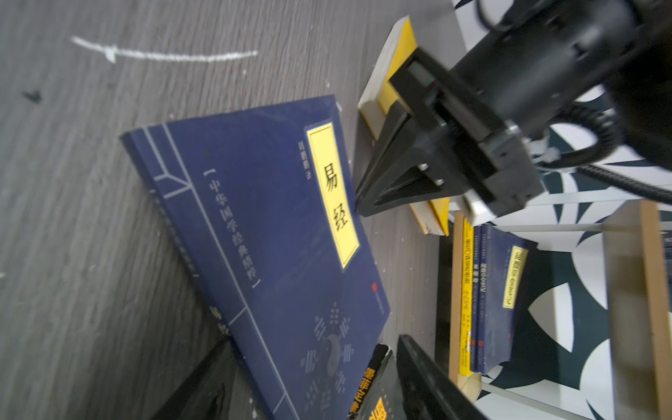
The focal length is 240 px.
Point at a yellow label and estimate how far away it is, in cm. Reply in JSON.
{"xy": [333, 195], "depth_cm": 16.4}
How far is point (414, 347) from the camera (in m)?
0.082
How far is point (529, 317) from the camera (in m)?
0.484
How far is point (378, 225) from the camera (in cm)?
23.4
